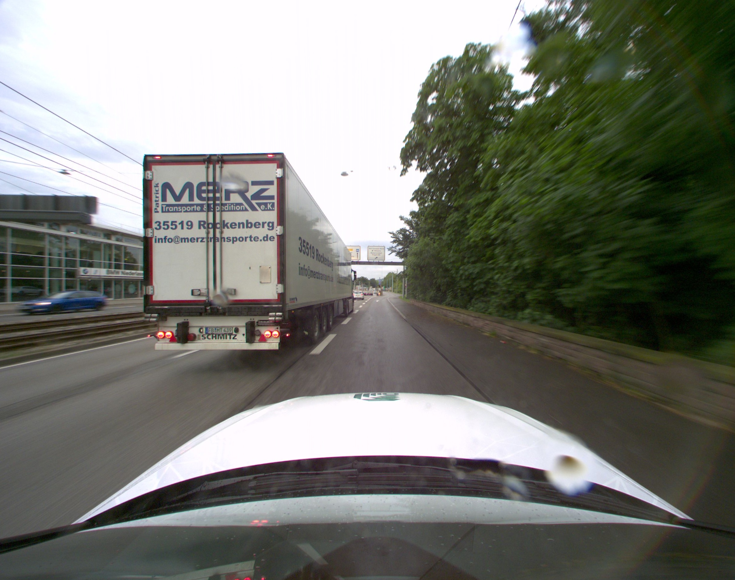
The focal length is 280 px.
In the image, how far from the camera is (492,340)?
24.8ft

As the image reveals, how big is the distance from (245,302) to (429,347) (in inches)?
190

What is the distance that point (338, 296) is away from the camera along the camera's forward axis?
12.1 meters

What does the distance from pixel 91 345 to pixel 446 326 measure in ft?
36.2

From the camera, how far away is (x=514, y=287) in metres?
8.49

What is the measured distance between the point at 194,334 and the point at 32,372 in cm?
379

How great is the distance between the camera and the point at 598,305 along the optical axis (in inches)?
240

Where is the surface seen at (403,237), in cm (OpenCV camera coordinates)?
(335, -548, 2979)

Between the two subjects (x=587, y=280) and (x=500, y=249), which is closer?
(x=587, y=280)

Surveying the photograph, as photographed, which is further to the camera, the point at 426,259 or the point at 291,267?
the point at 426,259

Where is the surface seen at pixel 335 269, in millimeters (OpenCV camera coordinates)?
(-1513, -740, 11062)

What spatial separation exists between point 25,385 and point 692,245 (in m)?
10.2

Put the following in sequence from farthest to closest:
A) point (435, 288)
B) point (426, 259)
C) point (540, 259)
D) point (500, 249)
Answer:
1. point (435, 288)
2. point (426, 259)
3. point (500, 249)
4. point (540, 259)

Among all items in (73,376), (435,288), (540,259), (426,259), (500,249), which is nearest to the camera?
(73,376)

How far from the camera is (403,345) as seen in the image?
24.9 ft

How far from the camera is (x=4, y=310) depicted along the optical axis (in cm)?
1880

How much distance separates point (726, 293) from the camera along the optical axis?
17.1 ft

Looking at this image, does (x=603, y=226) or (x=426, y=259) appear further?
(x=426, y=259)

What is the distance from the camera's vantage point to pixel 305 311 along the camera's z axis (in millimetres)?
6842

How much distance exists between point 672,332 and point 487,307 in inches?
243

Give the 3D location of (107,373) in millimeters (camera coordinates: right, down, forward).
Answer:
(-4989, 1580, 5174)

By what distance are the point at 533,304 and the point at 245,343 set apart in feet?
26.5

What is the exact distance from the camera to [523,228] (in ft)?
22.4
